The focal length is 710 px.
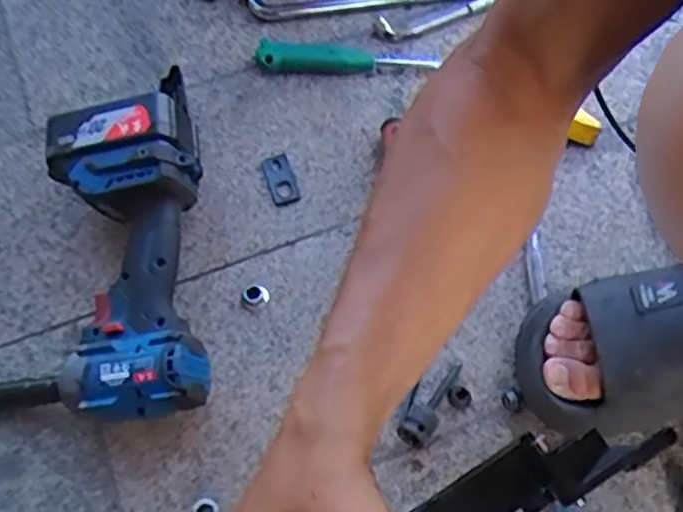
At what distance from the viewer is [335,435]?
30.1 centimetres

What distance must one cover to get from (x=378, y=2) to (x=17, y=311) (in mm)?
462

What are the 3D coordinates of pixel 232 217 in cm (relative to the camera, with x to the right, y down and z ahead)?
(-9.8, -3.5, 63.9)

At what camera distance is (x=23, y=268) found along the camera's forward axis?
2.018ft

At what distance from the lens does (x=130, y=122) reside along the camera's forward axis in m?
0.56

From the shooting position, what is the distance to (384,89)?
69.0 centimetres

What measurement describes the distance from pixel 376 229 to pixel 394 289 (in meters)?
0.03

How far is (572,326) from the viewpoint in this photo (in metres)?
0.55

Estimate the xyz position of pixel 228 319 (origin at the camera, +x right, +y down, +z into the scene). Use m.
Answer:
(-0.095, 0.053, 0.596)

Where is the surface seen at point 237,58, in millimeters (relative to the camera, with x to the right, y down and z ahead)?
(-103, -196, 704)

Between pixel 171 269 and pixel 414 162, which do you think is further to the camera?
pixel 171 269

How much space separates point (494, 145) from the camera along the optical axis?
348 mm

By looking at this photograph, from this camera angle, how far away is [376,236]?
1.133ft

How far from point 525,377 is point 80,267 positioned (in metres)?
0.38

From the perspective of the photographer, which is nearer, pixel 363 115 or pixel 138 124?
pixel 138 124

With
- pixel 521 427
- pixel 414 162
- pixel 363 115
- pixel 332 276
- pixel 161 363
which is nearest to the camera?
pixel 414 162

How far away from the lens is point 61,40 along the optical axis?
693 millimetres

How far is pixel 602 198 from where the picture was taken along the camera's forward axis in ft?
2.07

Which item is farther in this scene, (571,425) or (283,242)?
(283,242)

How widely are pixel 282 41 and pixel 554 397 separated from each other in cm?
42.4

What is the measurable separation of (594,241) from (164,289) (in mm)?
367

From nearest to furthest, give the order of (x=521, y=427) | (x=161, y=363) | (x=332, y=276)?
(x=161, y=363)
(x=521, y=427)
(x=332, y=276)

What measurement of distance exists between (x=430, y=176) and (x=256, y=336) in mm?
287
